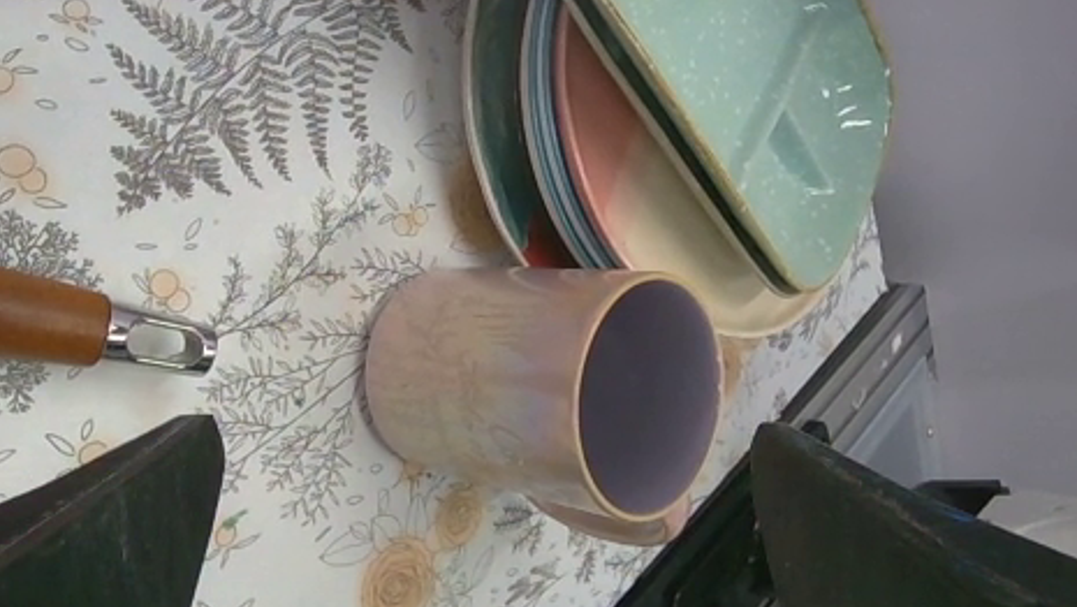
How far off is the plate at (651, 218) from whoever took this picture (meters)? 0.382 m
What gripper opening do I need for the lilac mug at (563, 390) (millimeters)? 81 mm
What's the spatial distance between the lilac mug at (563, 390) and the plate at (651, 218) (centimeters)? 12.5 cm
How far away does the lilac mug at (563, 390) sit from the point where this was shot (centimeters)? 28.6 cm
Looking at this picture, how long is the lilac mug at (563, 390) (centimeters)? 13.5 cm
